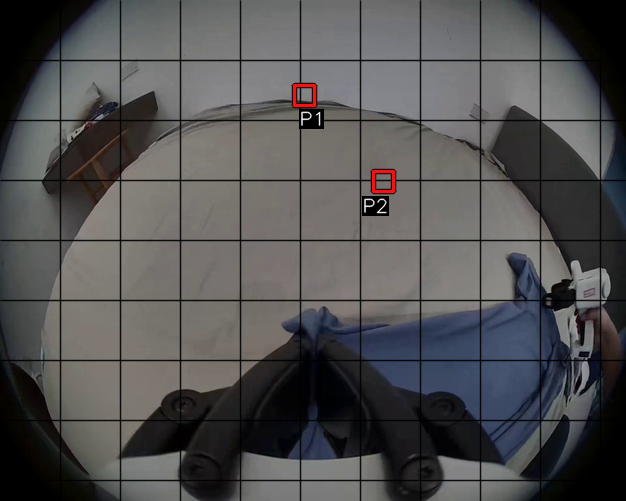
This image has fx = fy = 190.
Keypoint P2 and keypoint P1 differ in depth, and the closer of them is keypoint P2.
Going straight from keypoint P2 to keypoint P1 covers 780 millimetres.
